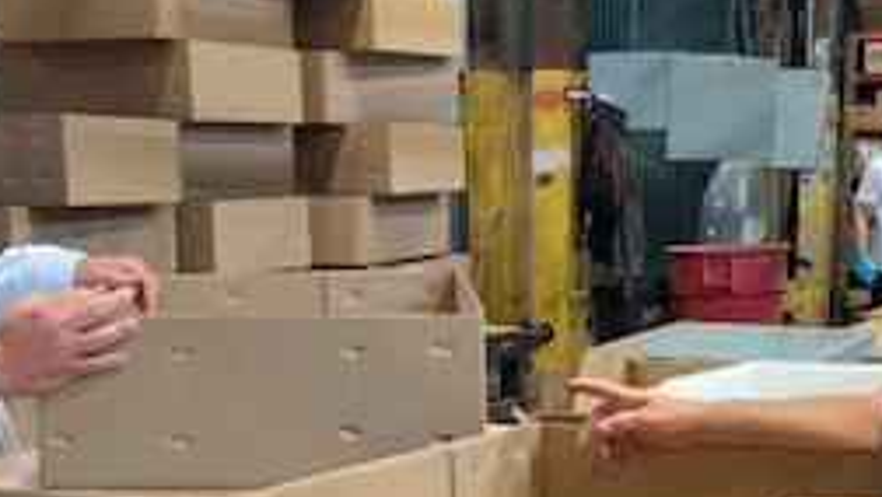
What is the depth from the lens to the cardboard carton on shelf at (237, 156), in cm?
419.1
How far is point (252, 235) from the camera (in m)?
4.117
